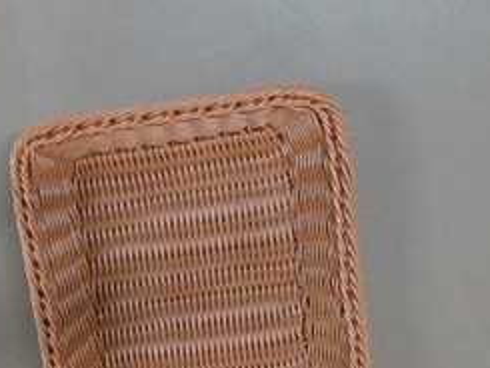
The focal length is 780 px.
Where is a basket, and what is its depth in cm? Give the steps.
Position in the image: (191, 229)
Edge pixels: (40, 341), (361, 296)
Apparent span = √((361 - 40)² + (341 - 296)²) = 324 px
True span ≈ 24.5 cm
Depth = focal length × true span / apparent span = 780 × 24.5 / 324 = 59.0 cm
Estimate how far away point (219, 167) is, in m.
0.62
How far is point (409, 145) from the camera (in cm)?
61.1
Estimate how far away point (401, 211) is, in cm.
61.9
